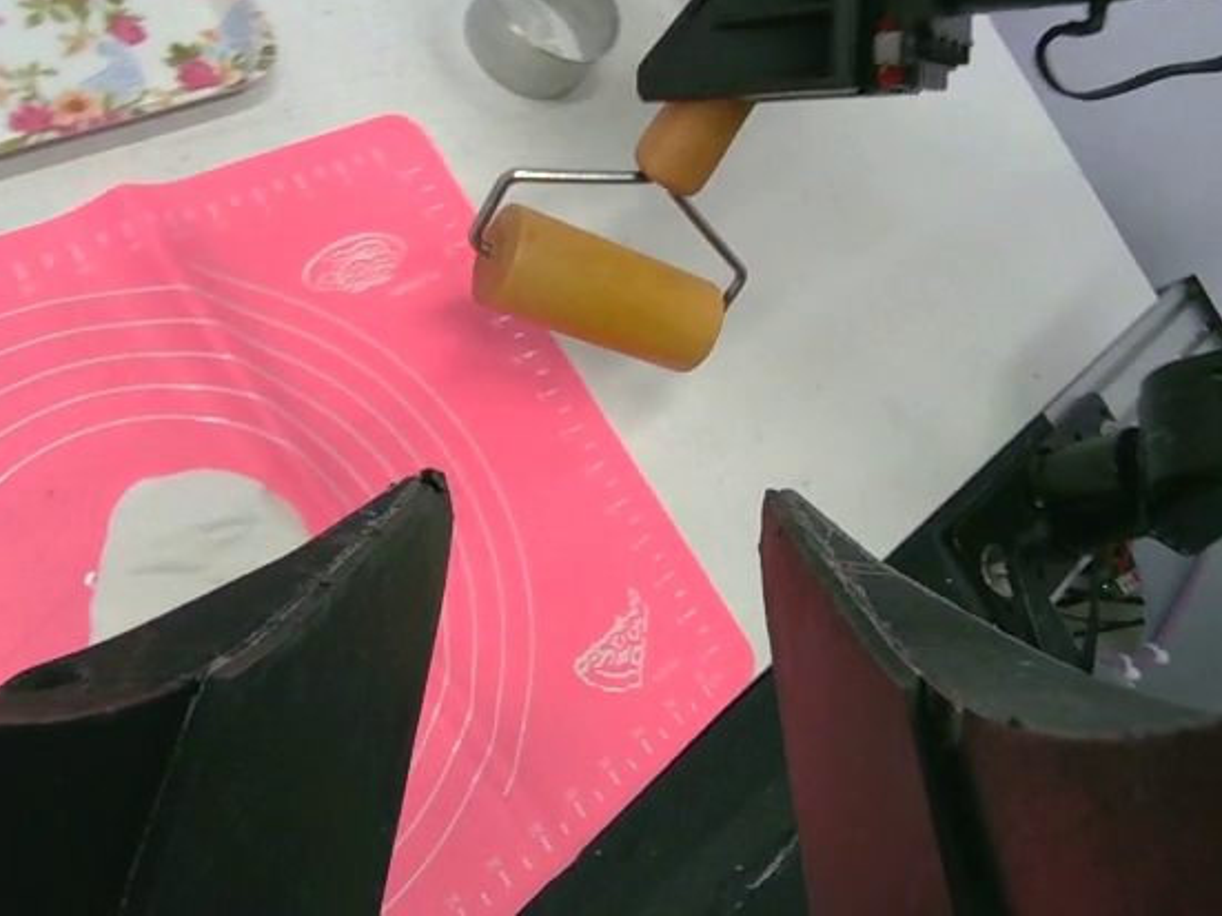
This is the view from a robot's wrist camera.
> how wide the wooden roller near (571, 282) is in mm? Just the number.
38
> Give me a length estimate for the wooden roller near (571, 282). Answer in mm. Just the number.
95
